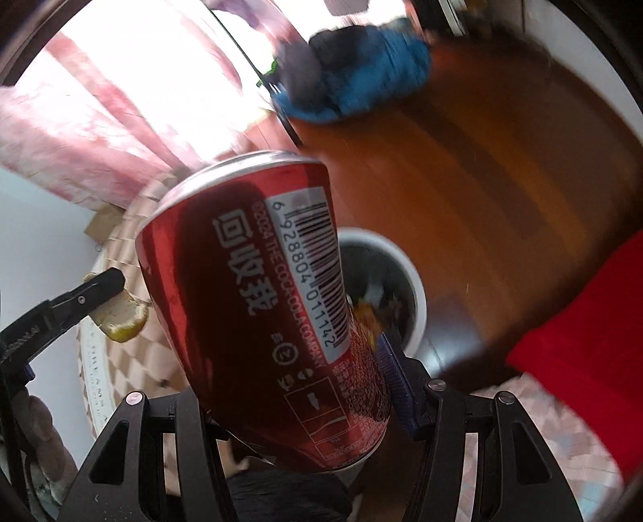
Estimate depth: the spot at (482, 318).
~0.505 m
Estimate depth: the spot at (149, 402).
~0.066 m
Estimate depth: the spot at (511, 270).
~0.495 m
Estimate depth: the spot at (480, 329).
~0.500 m
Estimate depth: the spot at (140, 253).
~0.052 m
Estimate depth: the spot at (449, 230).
~0.586 m
